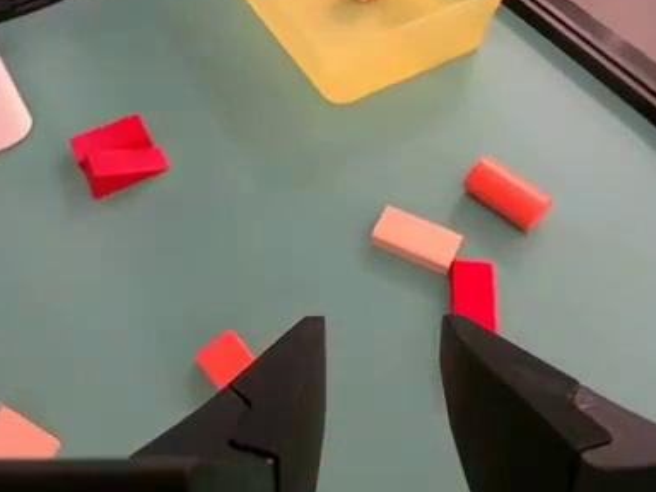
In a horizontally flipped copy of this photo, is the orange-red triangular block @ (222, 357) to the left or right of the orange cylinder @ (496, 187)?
right
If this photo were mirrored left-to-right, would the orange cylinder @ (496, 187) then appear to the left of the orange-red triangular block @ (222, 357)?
yes
